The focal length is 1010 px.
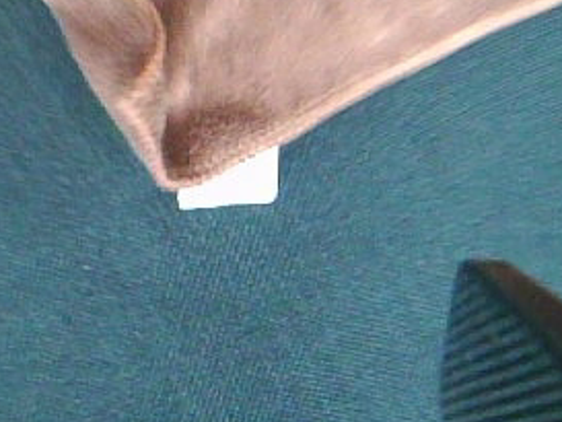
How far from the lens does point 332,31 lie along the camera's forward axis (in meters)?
0.296

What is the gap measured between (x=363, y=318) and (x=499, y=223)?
0.052 m

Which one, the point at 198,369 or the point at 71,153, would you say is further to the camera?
the point at 198,369

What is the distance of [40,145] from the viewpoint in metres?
0.304

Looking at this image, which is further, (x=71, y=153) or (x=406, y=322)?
(x=406, y=322)

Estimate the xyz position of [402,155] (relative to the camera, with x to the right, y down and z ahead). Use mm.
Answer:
(37, -17, 318)

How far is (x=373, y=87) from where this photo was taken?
1.005 feet

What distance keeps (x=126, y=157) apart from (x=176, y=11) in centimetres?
5.0

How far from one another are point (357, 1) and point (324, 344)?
0.114m

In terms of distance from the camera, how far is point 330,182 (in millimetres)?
319

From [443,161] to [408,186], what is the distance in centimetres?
1.3

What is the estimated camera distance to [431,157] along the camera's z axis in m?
0.319

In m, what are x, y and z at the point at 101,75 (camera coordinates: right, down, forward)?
(-0.050, -0.038, 0.279)

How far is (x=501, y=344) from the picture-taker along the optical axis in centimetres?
11.1

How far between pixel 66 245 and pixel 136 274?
0.024 metres

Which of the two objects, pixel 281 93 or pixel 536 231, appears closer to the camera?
pixel 281 93

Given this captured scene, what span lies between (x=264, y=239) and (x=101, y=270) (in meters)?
0.052

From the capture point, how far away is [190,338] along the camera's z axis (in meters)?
0.335

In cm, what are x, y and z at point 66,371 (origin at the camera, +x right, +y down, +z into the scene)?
(-7.0, 5.2, 33.5)

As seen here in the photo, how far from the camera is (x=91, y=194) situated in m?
0.312

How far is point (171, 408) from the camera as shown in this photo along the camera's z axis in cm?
34.4
